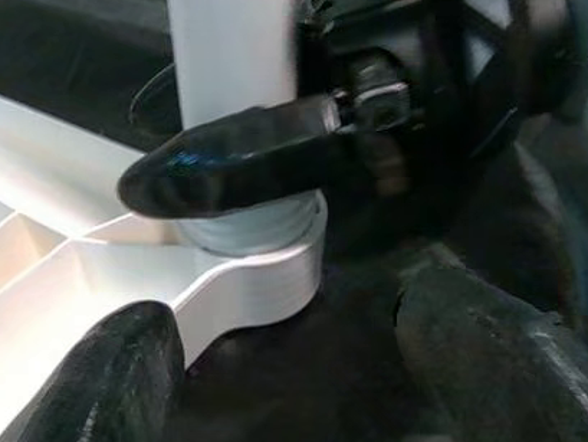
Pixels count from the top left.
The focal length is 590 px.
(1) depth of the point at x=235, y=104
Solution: 174 millimetres
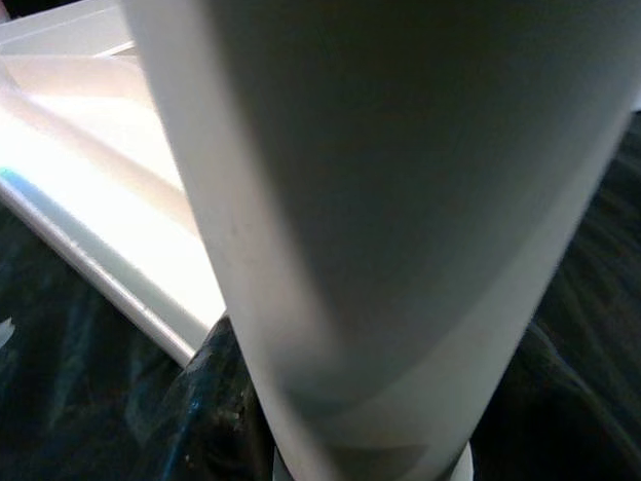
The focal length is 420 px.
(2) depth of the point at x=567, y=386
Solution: 59 millimetres
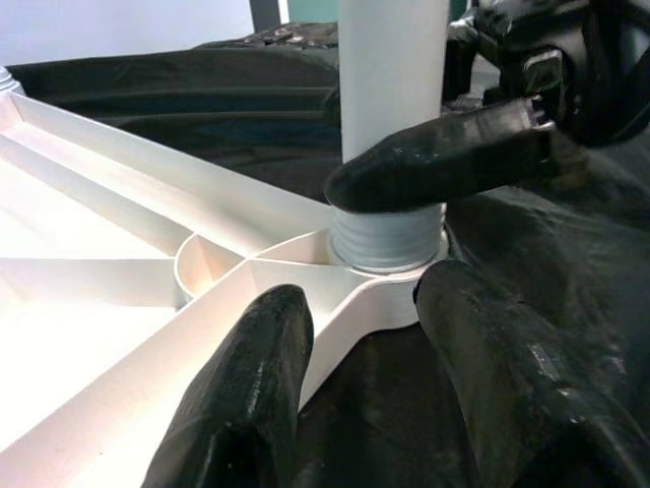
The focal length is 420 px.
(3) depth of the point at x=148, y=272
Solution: 180 millimetres
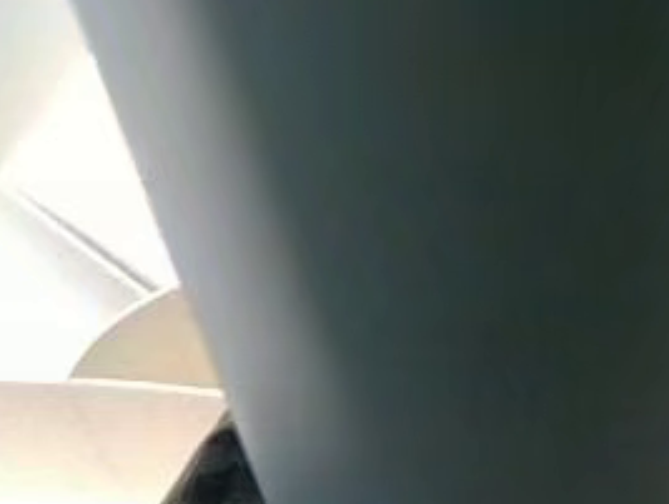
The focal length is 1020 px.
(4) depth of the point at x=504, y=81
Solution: 44 millimetres
